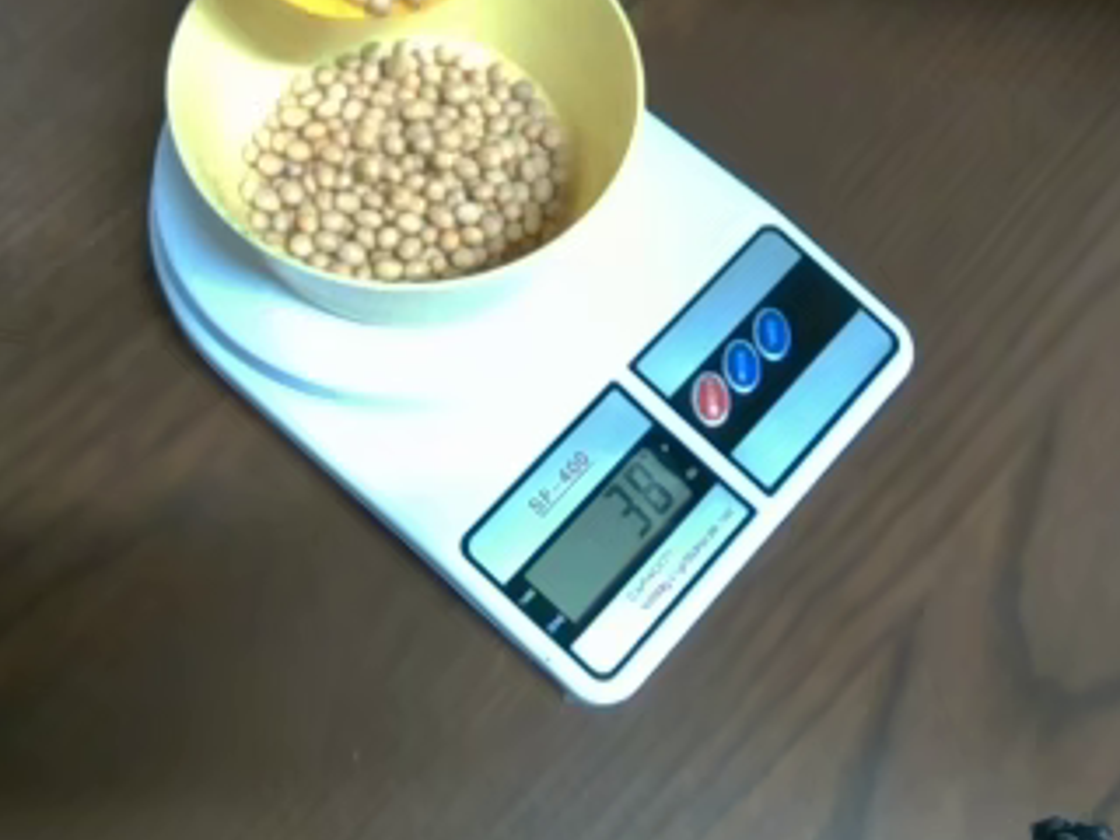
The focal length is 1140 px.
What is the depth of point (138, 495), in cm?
33.1
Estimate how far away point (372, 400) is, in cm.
31.2
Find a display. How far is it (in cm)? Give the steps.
Position in the image: (635, 505)
Endpoints: (548, 601), (667, 473)
Span in the image = sqrt((667 - 548)^2 + (601 - 473)^2) = 175 px
Real span ≈ 5.0 cm
Distance = focal length * real span / span in the image = 1140 * 5.0 / 175 = 32.6 cm
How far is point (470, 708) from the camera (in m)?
0.314
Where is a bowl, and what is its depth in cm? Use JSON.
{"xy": [533, 12], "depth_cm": 31.4}
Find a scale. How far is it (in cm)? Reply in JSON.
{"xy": [589, 435], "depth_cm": 32.0}
